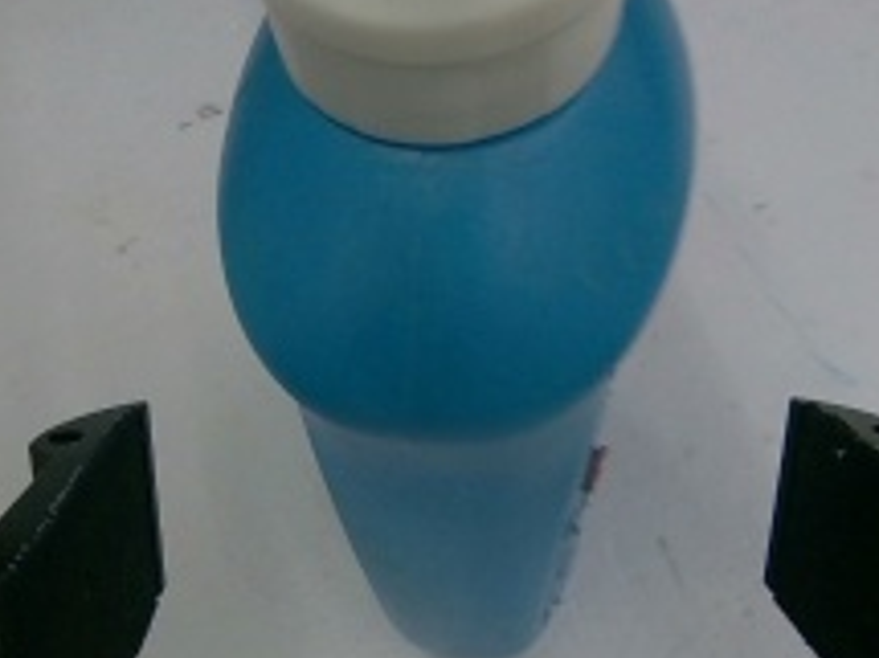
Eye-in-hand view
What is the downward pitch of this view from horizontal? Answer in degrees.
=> 61
